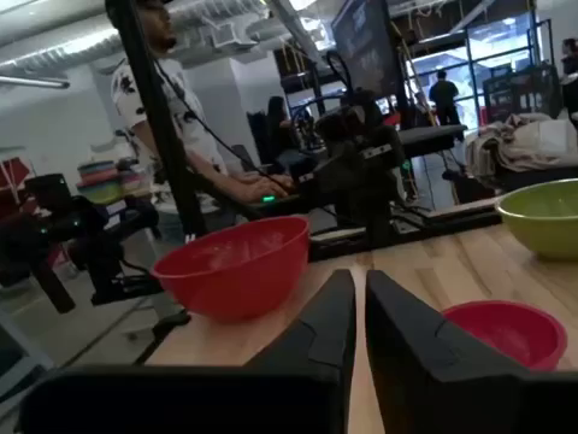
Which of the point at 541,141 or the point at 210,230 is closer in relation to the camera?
the point at 210,230

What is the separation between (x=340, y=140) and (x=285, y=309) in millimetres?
272

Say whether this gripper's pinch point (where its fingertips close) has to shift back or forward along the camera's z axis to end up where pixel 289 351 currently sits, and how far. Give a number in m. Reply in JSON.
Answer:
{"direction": "back", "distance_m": 0.046}

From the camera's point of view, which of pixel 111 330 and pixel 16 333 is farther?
pixel 111 330

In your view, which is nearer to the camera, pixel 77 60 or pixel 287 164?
pixel 287 164

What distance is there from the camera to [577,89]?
268.5 centimetres

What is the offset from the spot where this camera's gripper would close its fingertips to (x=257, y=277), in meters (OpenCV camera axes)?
(-0.061, 0.063, 0.422)

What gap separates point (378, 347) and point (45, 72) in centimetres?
483.4

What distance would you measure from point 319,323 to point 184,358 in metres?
0.522

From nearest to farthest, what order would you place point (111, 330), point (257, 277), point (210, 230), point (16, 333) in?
1. point (257, 277)
2. point (210, 230)
3. point (16, 333)
4. point (111, 330)

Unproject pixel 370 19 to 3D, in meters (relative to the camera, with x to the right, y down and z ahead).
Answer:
(0.239, -0.576, 1.122)

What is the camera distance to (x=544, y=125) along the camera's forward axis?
2.119 m

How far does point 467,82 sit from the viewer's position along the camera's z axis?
15.236 feet

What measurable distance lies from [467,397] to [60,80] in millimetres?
4777

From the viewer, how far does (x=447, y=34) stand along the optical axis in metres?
4.741

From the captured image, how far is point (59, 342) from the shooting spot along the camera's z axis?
2900 mm

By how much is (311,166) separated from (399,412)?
1.771 feet

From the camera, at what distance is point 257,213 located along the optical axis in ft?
2.497

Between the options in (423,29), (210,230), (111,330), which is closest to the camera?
(210,230)

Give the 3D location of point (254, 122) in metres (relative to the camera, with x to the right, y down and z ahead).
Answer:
(-0.427, -1.204, 5.026)

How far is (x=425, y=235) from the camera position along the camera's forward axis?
715mm

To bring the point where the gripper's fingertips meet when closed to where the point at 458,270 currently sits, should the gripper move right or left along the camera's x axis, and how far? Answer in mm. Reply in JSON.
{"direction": "right", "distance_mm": 229}

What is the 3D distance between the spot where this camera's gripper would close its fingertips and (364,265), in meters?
0.582

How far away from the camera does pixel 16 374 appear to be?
1.395 metres

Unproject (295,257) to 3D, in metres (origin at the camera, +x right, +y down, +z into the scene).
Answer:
(0.011, 0.058, 0.562)

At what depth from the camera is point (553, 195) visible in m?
0.582

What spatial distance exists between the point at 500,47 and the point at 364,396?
5.373 meters
